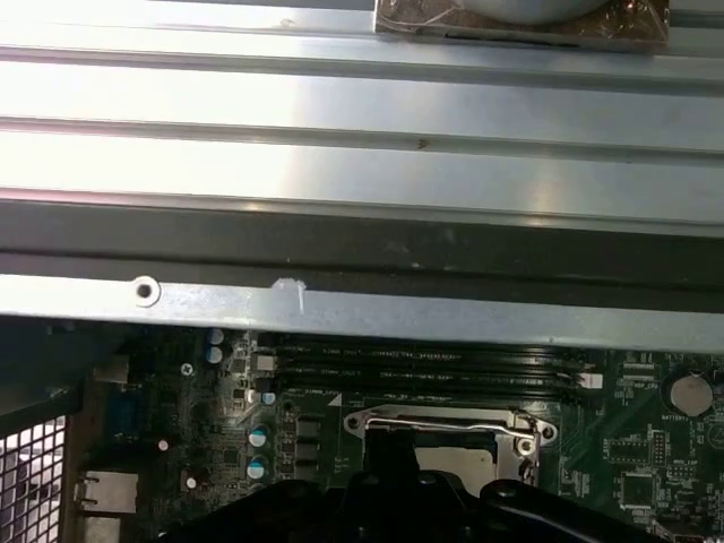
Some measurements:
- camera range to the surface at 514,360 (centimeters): 22
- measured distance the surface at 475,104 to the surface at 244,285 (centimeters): 22
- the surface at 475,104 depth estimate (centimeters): 25
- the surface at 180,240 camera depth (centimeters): 7
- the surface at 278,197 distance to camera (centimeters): 24
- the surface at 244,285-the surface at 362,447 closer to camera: surface at 244,285
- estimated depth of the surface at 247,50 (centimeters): 25
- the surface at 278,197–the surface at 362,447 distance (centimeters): 13
